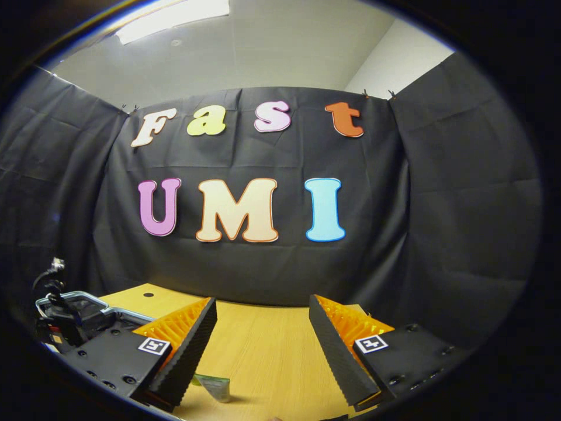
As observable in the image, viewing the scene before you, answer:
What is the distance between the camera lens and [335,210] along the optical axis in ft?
2.44

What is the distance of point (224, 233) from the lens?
0.77m

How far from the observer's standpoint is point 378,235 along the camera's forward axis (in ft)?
2.36

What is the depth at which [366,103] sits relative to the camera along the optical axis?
84.9cm

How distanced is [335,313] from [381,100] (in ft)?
4.19

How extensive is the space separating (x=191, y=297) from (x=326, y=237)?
2.344 ft

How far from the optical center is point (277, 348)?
41.8cm

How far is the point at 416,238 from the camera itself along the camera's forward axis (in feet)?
2.07

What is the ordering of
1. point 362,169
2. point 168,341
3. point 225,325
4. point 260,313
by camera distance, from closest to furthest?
point 168,341 < point 225,325 < point 260,313 < point 362,169

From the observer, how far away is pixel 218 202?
78.6 centimetres

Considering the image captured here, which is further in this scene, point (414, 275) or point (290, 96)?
point (290, 96)

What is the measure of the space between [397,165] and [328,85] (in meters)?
1.88

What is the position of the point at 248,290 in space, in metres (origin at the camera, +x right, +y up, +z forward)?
(-0.134, -0.399, 0.737)

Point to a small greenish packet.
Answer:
[214,385]

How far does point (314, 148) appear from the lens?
806mm

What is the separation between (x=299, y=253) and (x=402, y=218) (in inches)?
19.71

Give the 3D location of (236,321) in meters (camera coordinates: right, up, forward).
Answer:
(-0.159, -0.482, 0.578)

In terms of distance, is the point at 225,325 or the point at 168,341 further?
the point at 225,325
